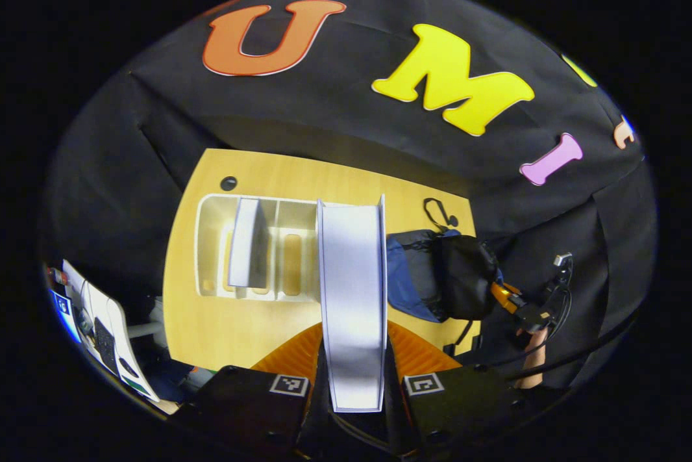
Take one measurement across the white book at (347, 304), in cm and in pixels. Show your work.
Real size ~ 3.8 cm
Opposite edges: (321, 306), (386, 303)
Size in the image = sqrt((386 - 321)**2 + (306 - 303)**2) = 65 px
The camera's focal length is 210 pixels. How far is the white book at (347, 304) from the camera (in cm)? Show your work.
Distance = focal length * real size / size in the image = 210 * 3.8 / 65 = 12.3 cm
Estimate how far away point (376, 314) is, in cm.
11.4
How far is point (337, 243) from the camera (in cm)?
11.9
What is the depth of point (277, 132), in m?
0.479
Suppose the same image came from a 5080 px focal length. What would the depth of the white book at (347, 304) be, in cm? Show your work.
Distance = focal length * real size / size in the image = 5080 * 3.8 / 65 = 297.0 cm
